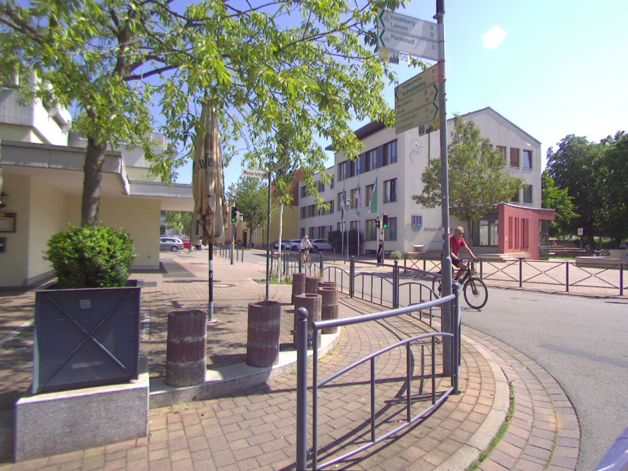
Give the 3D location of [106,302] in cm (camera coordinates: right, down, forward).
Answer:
(-402, 126, 774)

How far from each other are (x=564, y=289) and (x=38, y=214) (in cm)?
1672

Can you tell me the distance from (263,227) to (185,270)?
43.9 meters

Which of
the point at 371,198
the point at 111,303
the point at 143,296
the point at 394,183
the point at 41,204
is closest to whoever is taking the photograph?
the point at 111,303

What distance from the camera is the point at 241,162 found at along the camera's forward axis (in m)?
8.87

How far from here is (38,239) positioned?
429 inches

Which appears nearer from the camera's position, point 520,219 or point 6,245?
point 6,245

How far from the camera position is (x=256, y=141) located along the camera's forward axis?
28.0ft

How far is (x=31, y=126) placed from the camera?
10.0m

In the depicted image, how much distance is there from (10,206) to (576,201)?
174 feet

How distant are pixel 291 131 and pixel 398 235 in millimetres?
29410

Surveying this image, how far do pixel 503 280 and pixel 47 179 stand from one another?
54.1 ft

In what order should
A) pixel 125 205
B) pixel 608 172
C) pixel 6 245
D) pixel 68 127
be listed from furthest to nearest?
pixel 608 172
pixel 125 205
pixel 68 127
pixel 6 245

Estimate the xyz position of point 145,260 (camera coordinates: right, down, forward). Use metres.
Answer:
(-6.53, 0.93, 15.41)

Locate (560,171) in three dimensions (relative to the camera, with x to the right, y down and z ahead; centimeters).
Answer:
(3124, -784, 4811)

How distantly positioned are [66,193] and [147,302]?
8526 mm

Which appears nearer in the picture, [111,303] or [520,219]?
[111,303]

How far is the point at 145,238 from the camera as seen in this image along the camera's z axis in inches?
608

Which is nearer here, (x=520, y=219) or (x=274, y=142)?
(x=274, y=142)

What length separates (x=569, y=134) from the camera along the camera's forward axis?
49.2m

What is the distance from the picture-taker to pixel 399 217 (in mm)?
32334

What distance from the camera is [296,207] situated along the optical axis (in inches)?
2573

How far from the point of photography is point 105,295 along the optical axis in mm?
8505
